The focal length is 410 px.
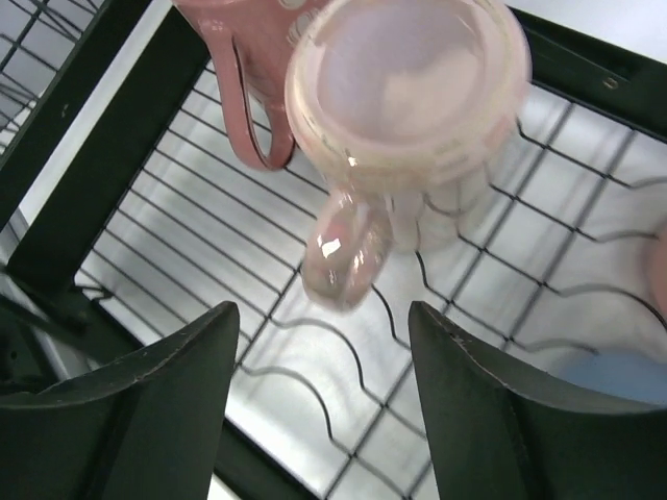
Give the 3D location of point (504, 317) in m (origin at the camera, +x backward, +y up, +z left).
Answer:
(-0.229, -0.036, -0.096)

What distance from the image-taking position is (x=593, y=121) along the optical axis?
0.23 metres

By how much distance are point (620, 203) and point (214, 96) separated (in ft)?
0.90

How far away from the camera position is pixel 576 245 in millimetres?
226

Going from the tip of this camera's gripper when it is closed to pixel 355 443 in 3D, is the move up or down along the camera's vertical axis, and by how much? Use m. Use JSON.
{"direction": "down", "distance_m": 0.091}

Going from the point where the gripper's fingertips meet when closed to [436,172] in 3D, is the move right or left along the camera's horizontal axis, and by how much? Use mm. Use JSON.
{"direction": "right", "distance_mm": 37}

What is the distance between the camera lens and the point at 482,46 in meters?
0.13

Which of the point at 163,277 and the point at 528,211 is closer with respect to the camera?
the point at 528,211

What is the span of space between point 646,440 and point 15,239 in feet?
1.08

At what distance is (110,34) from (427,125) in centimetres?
17.4

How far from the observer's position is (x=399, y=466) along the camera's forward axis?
0.23 metres

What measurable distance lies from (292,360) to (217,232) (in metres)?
0.10

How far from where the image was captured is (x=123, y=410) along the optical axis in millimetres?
65

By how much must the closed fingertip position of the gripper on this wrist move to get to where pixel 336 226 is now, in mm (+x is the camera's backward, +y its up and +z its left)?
(-4, 30, -5)

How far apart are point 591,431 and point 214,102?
30.7 cm

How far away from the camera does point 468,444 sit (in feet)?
0.29

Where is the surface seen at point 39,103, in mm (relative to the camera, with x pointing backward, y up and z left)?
(-198, 74, 145)

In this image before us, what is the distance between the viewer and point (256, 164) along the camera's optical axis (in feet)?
0.77

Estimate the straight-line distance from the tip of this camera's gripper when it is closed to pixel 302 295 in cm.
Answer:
11.1

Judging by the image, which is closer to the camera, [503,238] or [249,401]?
[503,238]

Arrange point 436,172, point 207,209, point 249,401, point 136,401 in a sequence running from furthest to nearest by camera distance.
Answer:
point 207,209 → point 249,401 → point 436,172 → point 136,401

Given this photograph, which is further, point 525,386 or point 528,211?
point 528,211

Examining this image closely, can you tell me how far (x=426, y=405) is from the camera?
125 millimetres

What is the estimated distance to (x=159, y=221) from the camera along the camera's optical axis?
0.29 m

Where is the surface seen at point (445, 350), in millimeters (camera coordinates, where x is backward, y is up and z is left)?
(-104, -25, -29)

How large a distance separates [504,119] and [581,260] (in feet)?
0.44

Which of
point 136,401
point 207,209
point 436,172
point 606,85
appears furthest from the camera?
point 207,209
